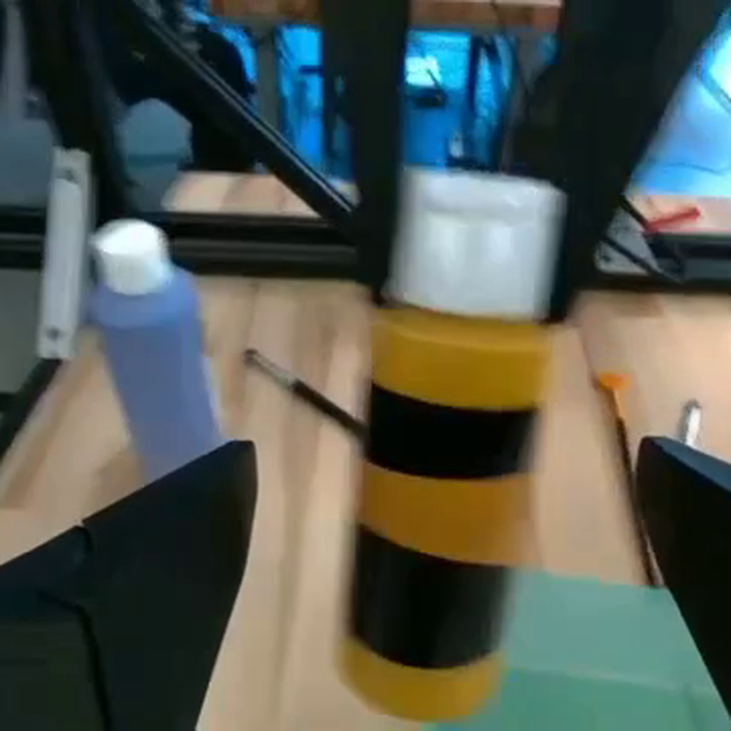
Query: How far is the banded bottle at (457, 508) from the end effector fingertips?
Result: It's 0.6 centimetres.
